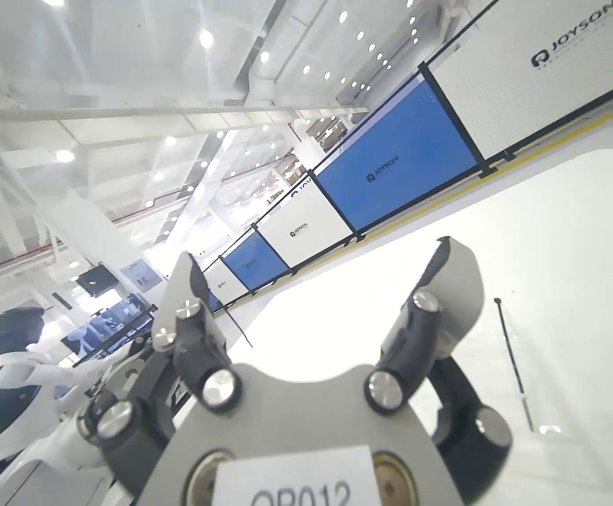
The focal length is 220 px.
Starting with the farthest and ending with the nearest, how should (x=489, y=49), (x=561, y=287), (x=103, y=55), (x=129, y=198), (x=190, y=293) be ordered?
(x=129, y=198), (x=103, y=55), (x=489, y=49), (x=561, y=287), (x=190, y=293)

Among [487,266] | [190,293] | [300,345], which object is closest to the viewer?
[190,293]

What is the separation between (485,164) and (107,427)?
80.23 inches

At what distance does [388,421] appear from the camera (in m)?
0.052

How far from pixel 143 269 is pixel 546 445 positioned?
14.760 ft

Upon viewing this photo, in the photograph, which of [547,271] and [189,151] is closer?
[547,271]

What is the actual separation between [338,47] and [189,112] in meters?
3.383

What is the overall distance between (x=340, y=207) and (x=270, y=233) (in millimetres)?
1136

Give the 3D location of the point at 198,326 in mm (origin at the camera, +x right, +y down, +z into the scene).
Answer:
(-44, 32, 76)

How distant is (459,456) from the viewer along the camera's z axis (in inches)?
2.30

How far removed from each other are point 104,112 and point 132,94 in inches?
17.60

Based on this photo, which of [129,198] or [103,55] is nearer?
[103,55]

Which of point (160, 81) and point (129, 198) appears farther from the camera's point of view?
point (129, 198)

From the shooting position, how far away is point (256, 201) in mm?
5678

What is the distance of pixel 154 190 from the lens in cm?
431.1

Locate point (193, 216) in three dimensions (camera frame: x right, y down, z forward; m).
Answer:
(-3.158, -0.506, 5.207)

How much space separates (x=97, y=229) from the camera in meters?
3.179

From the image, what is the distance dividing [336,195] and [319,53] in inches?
157.73

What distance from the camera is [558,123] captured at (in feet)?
4.117

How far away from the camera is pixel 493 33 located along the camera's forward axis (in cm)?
117.6

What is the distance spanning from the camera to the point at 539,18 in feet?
3.487

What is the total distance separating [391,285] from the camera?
1.453 feet

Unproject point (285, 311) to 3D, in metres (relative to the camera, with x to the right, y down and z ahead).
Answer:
(-0.120, 0.243, 0.698)
